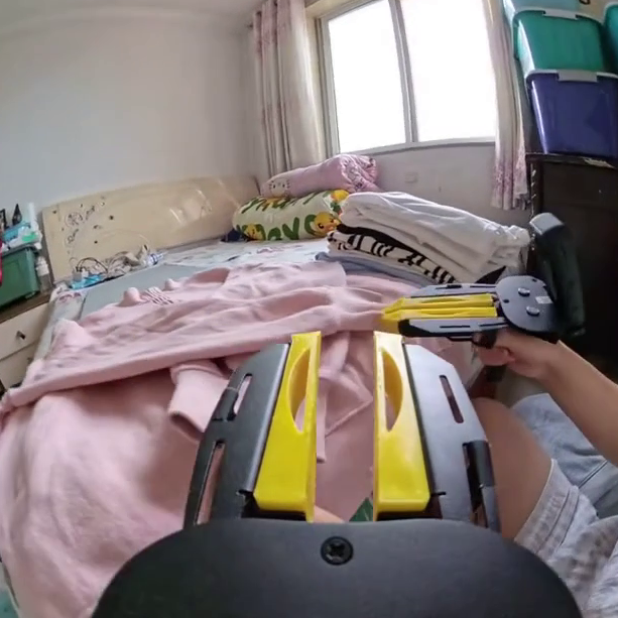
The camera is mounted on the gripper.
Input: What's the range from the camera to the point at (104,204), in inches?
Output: 100.3 in
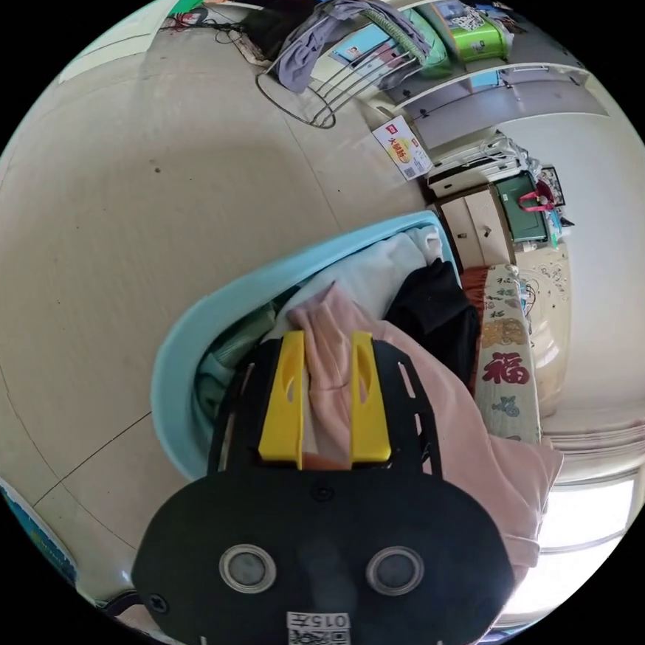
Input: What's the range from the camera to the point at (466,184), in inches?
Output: 57.8 in
